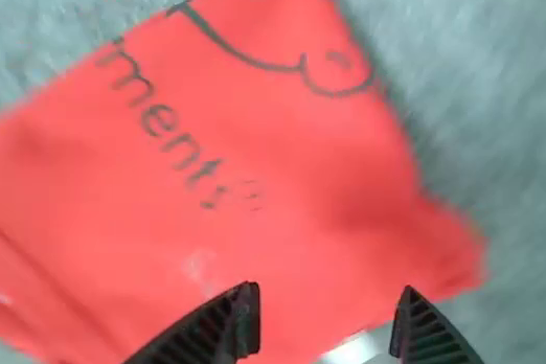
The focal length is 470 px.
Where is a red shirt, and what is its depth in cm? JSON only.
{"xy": [210, 127], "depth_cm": 19.7}
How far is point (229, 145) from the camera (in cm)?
19.9
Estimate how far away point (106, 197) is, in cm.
20.4
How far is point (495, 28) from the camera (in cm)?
19.0
